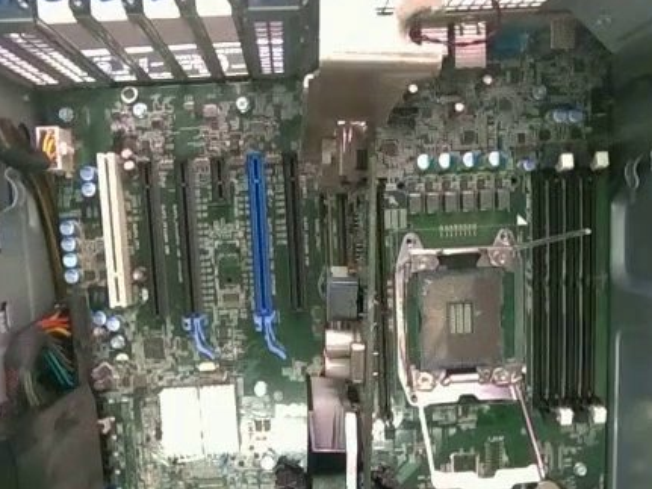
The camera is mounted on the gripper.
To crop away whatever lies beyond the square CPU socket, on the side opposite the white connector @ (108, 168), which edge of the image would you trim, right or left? Right.
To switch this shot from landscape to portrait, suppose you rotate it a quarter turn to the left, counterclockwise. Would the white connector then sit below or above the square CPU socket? Below.
